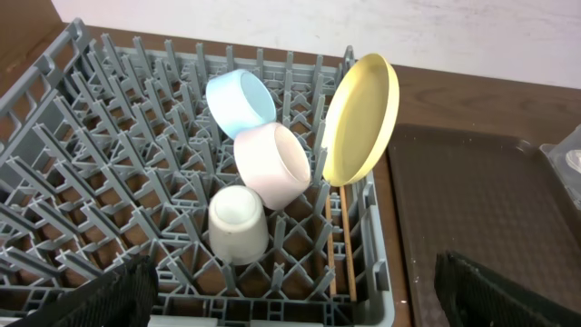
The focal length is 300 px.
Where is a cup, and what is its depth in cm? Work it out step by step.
Position in the image: (273, 167)
Edge pixels: (254, 128), (291, 201)
Span in the image = √((291 - 254)² + (201 - 128)²) = 82 px
Physical span ≈ 10.2 cm
Distance = focal length × physical span / span in the image = 300 × 10.2 / 82 = 37.3 cm
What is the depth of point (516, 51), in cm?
64.2
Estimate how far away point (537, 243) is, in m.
0.446
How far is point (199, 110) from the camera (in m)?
0.539
